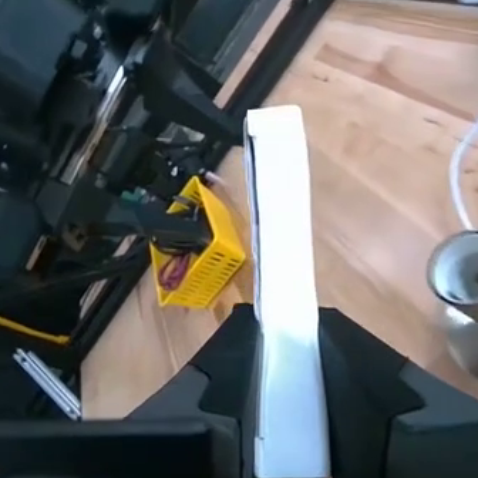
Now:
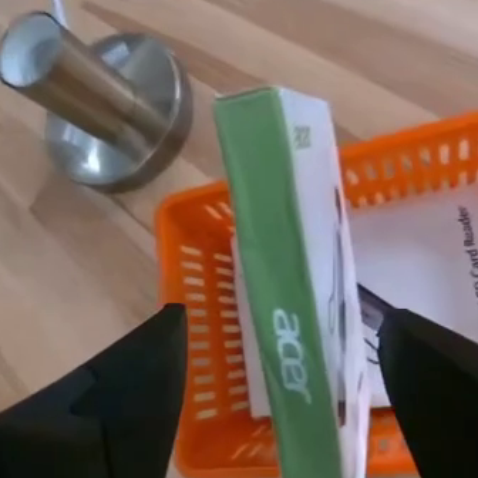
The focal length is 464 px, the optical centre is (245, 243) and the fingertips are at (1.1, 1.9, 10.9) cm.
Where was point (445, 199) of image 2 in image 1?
out of view
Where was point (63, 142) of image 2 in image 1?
[453, 331]
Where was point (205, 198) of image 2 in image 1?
out of view
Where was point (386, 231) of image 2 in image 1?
out of view
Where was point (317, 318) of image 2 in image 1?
out of view
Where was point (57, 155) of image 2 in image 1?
[447, 341]
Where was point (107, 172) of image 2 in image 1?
out of view
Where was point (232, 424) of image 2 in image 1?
out of view
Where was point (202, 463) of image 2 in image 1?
out of view
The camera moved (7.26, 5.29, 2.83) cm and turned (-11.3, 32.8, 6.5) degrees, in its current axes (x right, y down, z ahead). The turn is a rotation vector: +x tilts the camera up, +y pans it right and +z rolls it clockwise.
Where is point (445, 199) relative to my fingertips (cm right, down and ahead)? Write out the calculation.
Match in image 1: out of view, so can't triangulate
Estimated depth ≈ 19.4 cm
Right of the camera = (x - centre x) × depth / focal length = (445 - 245) × 19.4 / 464 = 8.4 cm
Down from the camera = (y - centre y) × depth / focal length = (199 - 243) × 19.4 / 464 = -1.8 cm
Offset = (right, down, depth) - fingertips = (8.4, -1.8, 19.4) - (1.1, 1.9, 10.9) = (7.3, -3.7, 8.5) cm
Between the fingers? no
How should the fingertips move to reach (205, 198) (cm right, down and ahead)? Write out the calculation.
Match in image 1: out of view, so can't triangulate
Estimated depth ≈ 19.9 cm
Right of the camera = (x - centre x) × depth / focal length = (205 - 245) × 19.9 / 464 = -1.7 cm
Down from the camera = (y - centre y) × depth / focal length = (198 - 243) × 19.9 / 464 = -1.9 cm
Offset = (right, down, depth) - fingertips = (-1.7, -1.9, 19.9) - (1.1, 1.9, 10.9) = (-2.8, -3.8, 9.0) cm
Between the fingers? no
